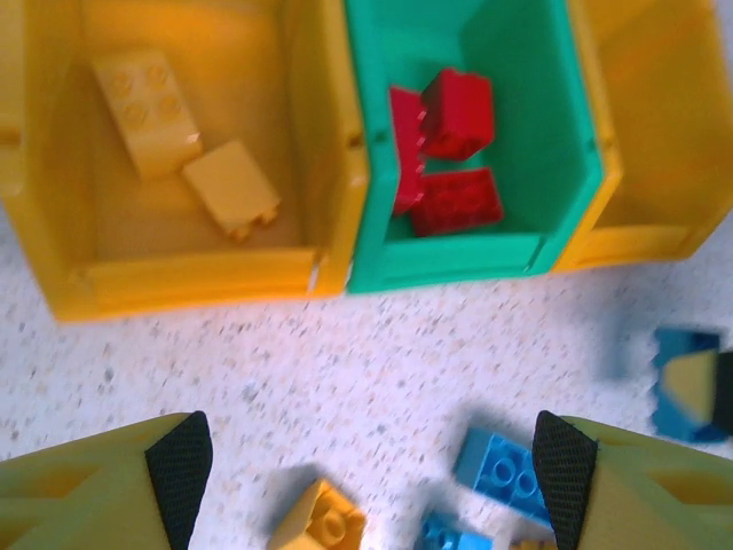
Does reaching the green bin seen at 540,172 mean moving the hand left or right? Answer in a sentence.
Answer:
With respect to the fingers, the green bin seen at 540,172 is located on the right.
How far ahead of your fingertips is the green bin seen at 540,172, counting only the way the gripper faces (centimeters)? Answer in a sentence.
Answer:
Looking down the gripper's axis, the fingertips are behind the green bin seen at 540,172 by 17.3 centimeters.
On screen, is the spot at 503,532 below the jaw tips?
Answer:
Yes.
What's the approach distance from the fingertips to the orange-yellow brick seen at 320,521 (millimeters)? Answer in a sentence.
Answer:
Counting only the direction the gripper points, the orange-yellow brick seen at 320,521 is ahead of the jaw tips by 62 millimeters.
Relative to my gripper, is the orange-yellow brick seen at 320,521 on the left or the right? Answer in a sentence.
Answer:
The orange-yellow brick seen at 320,521 lies to the gripper's left.
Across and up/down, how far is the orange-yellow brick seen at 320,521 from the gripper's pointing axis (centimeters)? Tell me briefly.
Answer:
Move 2.4 centimeters left and 12.1 centimeters down.
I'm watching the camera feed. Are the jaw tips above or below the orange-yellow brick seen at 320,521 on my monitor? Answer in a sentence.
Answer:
The jaw tips appear above the orange-yellow brick seen at 320,521 in the image.
